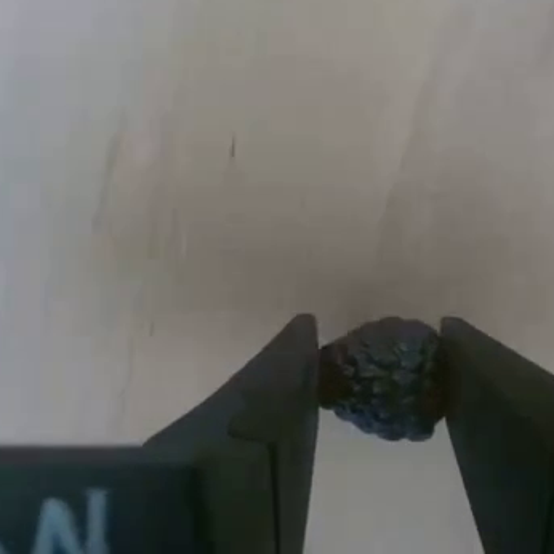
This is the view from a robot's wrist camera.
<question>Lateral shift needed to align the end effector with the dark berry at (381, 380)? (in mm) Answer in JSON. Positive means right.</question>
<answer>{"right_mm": 1}</answer>
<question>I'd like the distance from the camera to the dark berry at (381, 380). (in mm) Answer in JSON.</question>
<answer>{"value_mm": 98}</answer>
